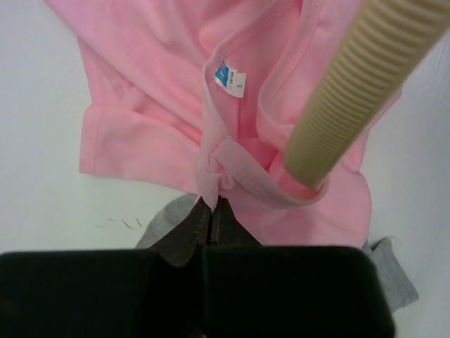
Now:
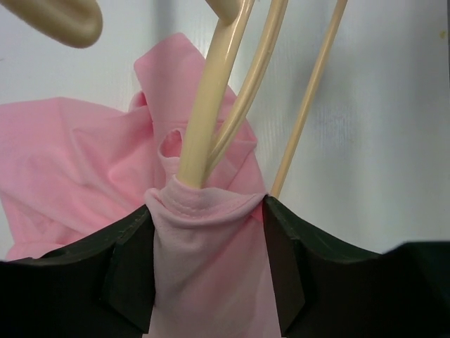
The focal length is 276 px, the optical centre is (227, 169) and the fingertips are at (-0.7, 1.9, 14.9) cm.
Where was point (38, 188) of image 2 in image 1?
[119, 42]
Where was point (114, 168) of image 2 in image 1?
[207, 27]
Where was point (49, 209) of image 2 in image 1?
[129, 71]
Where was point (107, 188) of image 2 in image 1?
[197, 51]
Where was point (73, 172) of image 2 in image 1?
[159, 27]
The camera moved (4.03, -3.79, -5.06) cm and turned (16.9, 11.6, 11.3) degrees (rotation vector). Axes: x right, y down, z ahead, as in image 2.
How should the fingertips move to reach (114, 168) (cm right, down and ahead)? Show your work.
Match in image 1: (207, 27)
Lens distortion: small
Corrected for the turn = (207, 27) rotated by (-16.9, -11.6, -11.3) degrees = (135, 126)
Shift in y = 126 - 168 = -42 px
Pixels from centre = 126 - 169 = -43 px
Depth = (focal length * move down - pixels from centre * move ahead) / shift = (276 * (-3.79) - (-43) * (-5.06)) / (-42) = (-1046.04 - 217.58) / (-42) = -1263.62 / (-42) = 30.1 cm
Right of the camera = (x - centre x) * depth / focal length = (114 - 227) * 30.1 / 276 = -12.3 cm
Down from the camera = (y - centre y) * depth / focal length = (168 - 169) * 30.1 / 276 = -0.1 cm
Offset = (right, down, depth) - fingertips = (-12.3, -0.1, 30.1) - (-0.7, 1.9, 14.9) = (-11.6, -2.0, 15.2) cm
Between the fingers? no
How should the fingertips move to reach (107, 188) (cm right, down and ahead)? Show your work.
Match in image 1: (197, 51)
Lens distortion: small
Corrected for the turn = (197, 51) rotated by (-16.9, -11.6, -11.3) degrees = (128, 148)
Shift in y = 148 - 188 = -40 px
Pixels from centre = 148 - 169 = -21 px
Depth = (focal length * move down - pixels from centre * move ahead) / shift = (276 * (-3.79) - (-21) * (-5.06)) / (-40) = (-1046.04 - 106.26) / (-40) = -1152.3 / (-40) = 28.8 cm
Right of the camera = (x - centre x) * depth / focal length = (107 - 227) * 28.8 / 276 = -12.5 cm
Down from the camera = (y - centre y) * depth / focal length = (188 - 169) * 28.8 / 276 = 2.0 cm
Offset = (right, down, depth) - fingertips = (-12.5, 2.0, 28.8) - (-0.7, 1.9, 14.9) = (-11.8, 0.1, 13.9) cm
Between the fingers? no
